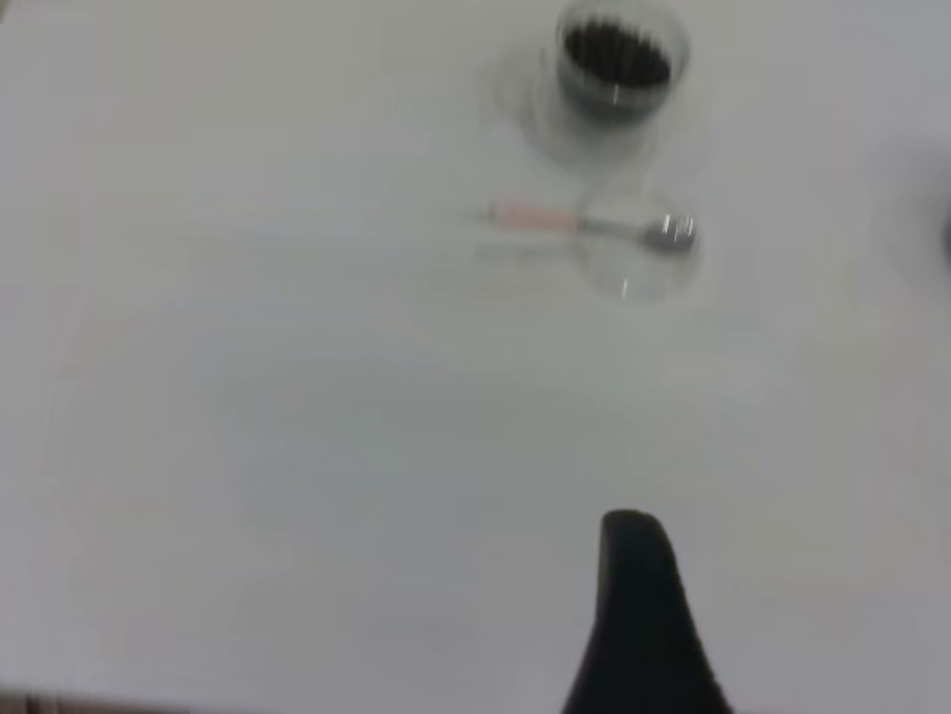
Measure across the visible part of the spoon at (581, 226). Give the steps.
Real span ≈ 13.8 cm
Edge pixels: (491, 219), (696, 235)
Apparent span = sqrt((696 - 491)^2 + (235 - 219)^2) = 206 px
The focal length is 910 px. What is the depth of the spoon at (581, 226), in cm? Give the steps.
Depth = focal length * real span / apparent span = 910 * 13.8 / 206 = 61.0 cm
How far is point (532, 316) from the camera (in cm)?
56.8
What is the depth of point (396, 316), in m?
0.556
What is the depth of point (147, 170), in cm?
57.9
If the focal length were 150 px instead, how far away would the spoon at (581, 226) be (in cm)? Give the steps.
Depth = focal length * real span / apparent span = 150 * 13.8 / 206 = 10.0 cm
